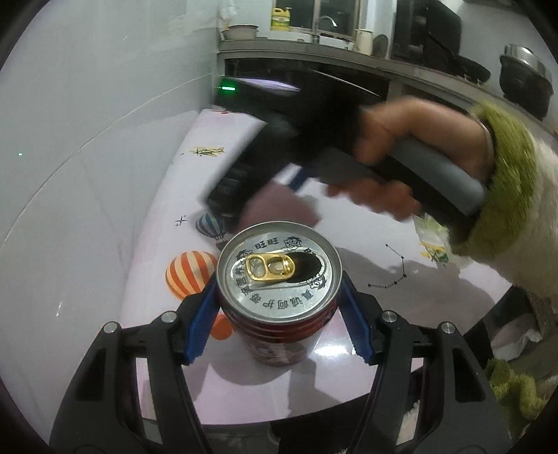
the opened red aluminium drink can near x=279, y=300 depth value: 0.081 m
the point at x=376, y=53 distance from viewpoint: 1.203 m
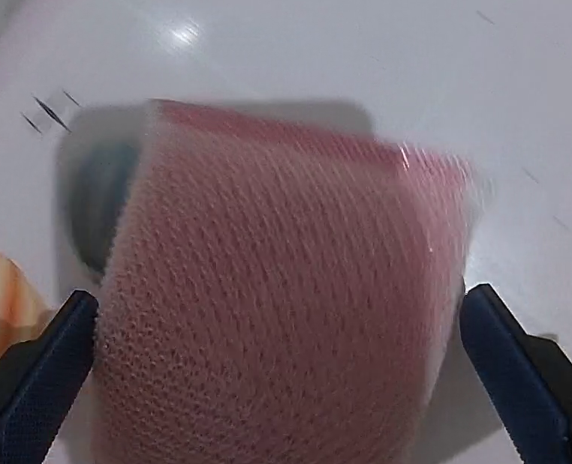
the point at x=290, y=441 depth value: 0.095 m
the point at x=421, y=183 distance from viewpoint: 0.094 m
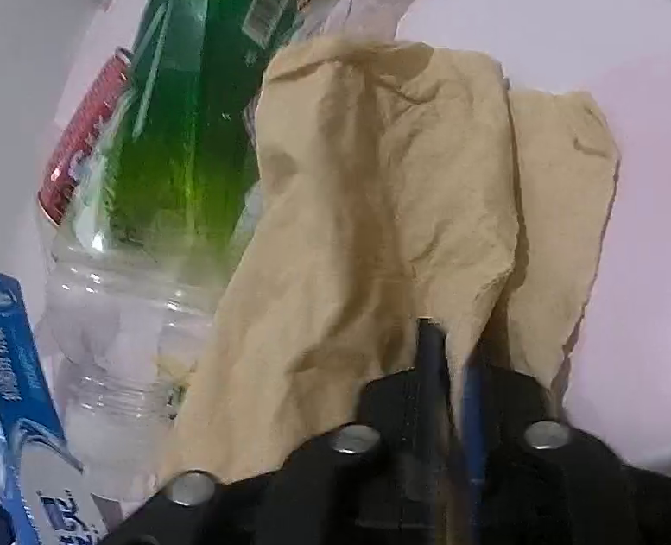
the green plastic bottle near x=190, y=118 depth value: 0.178 m
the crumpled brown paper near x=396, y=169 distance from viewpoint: 0.137 m
